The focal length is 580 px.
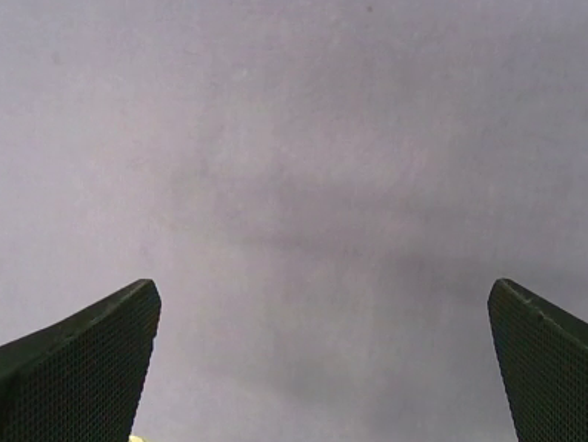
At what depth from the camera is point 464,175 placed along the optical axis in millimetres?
179

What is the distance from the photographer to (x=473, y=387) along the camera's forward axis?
19.7cm

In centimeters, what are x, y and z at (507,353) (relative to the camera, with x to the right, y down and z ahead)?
(5.0, 3.1, 13.4)

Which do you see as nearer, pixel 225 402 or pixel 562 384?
pixel 562 384

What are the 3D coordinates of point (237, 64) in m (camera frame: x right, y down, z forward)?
(-0.019, -0.053, 0.197)

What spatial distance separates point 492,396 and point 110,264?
156mm

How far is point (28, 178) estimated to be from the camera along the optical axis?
245 millimetres

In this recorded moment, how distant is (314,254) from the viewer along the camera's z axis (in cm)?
20.6

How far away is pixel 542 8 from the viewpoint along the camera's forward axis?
15.9 cm

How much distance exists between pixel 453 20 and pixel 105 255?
161 millimetres

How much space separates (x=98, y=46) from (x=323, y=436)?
169mm

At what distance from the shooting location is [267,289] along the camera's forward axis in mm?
217

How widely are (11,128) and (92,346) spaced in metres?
0.164

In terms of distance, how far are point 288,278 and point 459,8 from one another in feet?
0.352

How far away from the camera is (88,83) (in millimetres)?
221

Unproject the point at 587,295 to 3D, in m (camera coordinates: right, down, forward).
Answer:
(0.091, 0.023, 0.175)

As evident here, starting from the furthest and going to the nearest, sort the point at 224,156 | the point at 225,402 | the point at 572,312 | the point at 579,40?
1. the point at 225,402
2. the point at 224,156
3. the point at 572,312
4. the point at 579,40

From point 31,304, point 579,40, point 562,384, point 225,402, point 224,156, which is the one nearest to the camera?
point 562,384

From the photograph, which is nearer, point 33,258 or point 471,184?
point 471,184

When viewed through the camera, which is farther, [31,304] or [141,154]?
[31,304]

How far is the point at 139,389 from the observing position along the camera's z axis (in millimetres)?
137

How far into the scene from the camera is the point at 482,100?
17.1 centimetres

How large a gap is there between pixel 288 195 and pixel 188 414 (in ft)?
0.359
